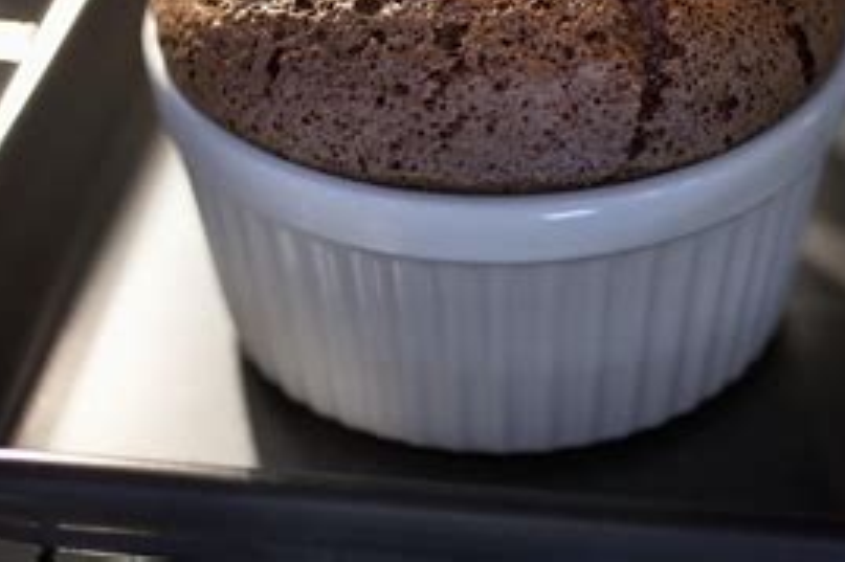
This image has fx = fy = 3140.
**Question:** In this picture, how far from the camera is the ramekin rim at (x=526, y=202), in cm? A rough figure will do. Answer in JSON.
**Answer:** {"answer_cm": 39}

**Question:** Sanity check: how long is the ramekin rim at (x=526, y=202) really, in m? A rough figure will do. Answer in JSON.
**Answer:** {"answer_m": 0.09}

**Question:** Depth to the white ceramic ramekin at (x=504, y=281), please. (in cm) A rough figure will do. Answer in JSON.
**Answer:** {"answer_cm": 40}

